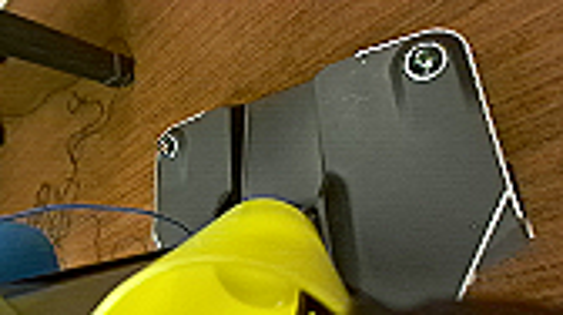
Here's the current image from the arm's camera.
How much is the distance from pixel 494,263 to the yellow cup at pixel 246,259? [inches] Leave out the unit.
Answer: 16.4
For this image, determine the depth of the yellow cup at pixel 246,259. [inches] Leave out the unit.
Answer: 4.1
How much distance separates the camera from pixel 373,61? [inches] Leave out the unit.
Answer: 19.1
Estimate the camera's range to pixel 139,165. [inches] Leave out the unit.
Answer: 40.6
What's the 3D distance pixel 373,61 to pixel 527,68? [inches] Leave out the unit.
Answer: 8.7
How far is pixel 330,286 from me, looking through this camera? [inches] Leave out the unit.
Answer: 3.9
